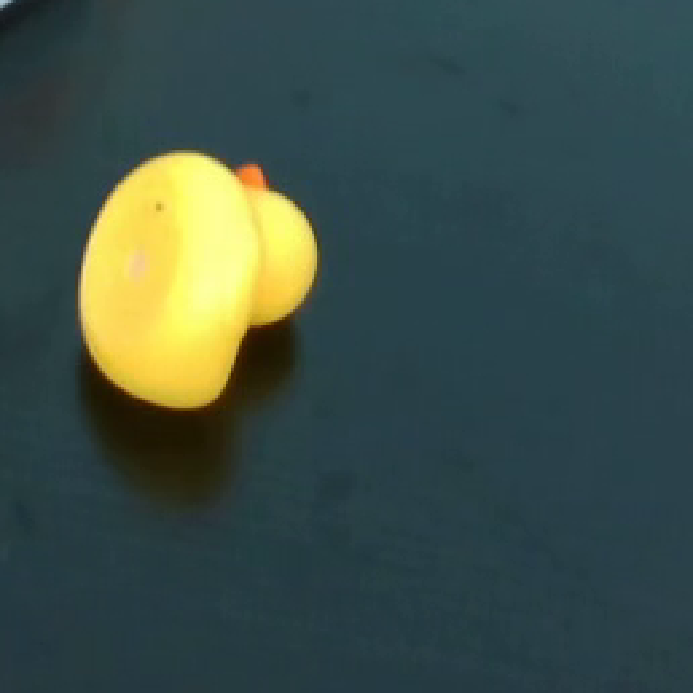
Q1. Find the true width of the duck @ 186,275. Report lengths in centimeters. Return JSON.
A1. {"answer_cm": 5.4}

